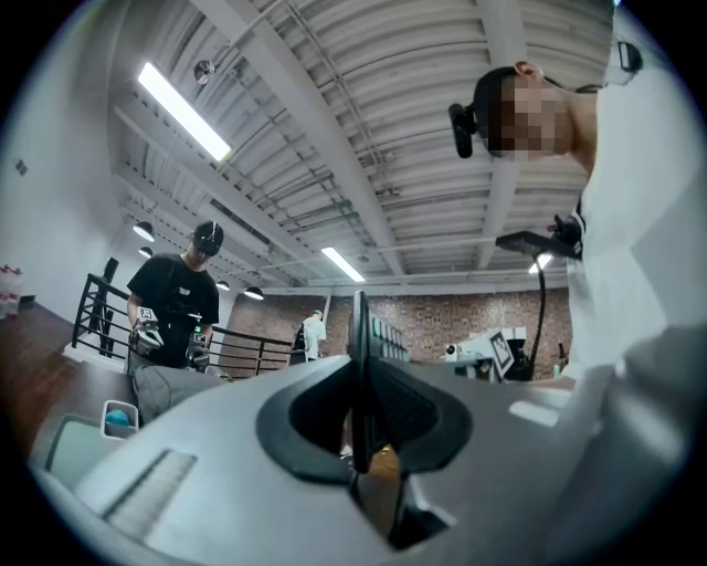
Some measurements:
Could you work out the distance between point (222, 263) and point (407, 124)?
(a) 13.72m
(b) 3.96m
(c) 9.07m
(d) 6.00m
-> (d)
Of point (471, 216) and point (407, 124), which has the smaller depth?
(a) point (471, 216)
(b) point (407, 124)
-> (b)
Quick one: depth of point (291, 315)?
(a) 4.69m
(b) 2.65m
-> (a)
